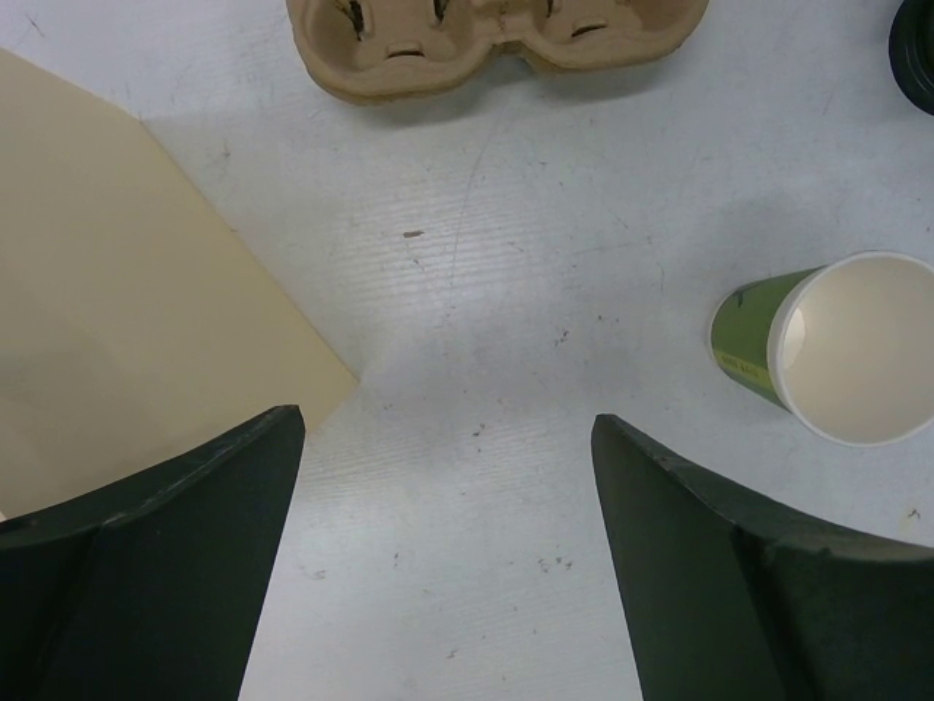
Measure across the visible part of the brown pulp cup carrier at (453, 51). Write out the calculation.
Physical span ≈ 18.8 cm
Edges: (299, 51), (673, 51)
Span in pixels = 673 − 299 = 374 px
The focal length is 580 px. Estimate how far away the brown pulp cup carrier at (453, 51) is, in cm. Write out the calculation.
Depth = focal length × physical span ÷ span in pixels = 580 × 18.8 ÷ 374 = 29.2 cm
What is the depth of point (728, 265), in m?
0.357
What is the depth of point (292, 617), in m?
0.384
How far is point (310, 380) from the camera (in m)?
0.308
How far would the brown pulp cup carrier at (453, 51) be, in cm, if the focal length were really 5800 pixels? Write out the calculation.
Depth = focal length × physical span ÷ span in pixels = 5800 × 18.8 ÷ 374 = 291.6 cm
